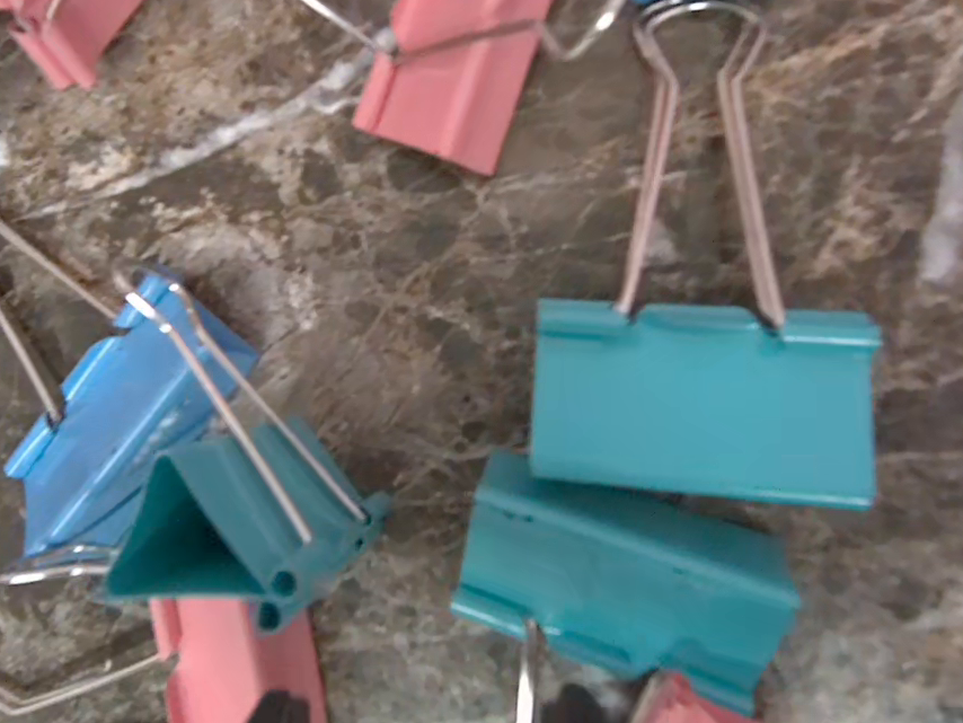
Which side of the image, right or left, is nearer to the teal binder clip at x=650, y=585? -> right
Would the teal binder clip survive a crop that discards the left half of the image? -> yes
